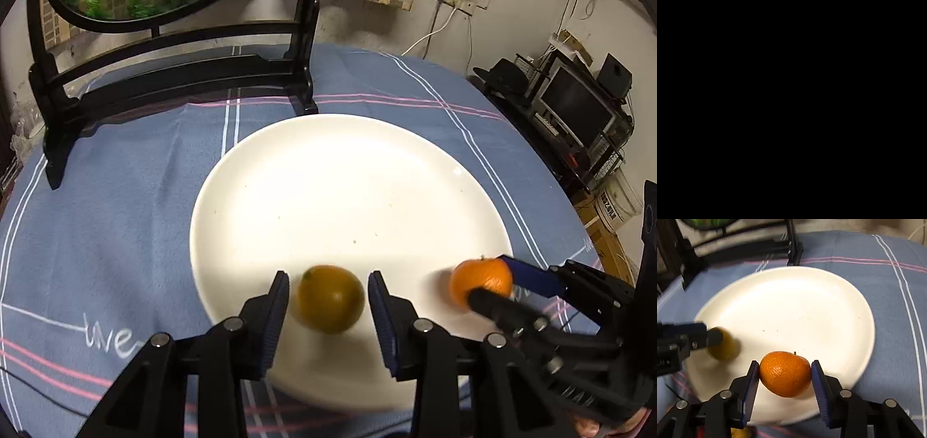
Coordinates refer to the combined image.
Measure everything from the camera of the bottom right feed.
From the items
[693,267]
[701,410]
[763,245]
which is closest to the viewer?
[701,410]

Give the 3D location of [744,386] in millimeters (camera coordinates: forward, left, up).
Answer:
(86, 28, -35)

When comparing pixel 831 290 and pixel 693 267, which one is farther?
pixel 693 267

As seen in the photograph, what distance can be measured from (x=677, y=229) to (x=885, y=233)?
1.02 m

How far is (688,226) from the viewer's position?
11.44 inches

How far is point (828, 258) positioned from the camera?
304 mm

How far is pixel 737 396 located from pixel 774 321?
0.15 m

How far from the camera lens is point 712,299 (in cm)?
24.3

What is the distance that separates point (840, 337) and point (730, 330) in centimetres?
16.0

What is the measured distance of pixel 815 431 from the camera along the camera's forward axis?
0.12m

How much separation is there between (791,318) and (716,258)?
32.1 cm

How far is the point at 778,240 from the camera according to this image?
1.043ft

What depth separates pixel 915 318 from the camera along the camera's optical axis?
17.1 centimetres

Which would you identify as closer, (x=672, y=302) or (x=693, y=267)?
(x=672, y=302)

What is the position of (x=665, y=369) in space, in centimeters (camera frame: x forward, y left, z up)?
(7.6, 8.4, -2.8)

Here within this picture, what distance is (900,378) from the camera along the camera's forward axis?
13.5 cm

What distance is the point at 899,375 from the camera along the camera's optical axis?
13.7 cm
